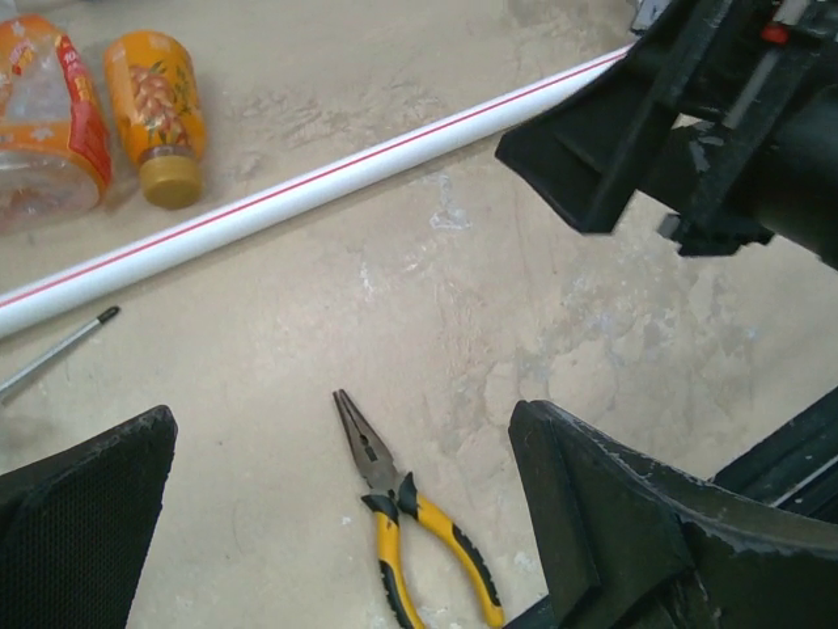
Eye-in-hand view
- If the gripper swept sideways toward the orange bottle pack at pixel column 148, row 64, which of its sides, left or right, would the gripper reach first, as seen from the camera?
- Right.
- Is it false that the orange bottle pack sits left of the photo's centre?
- No.
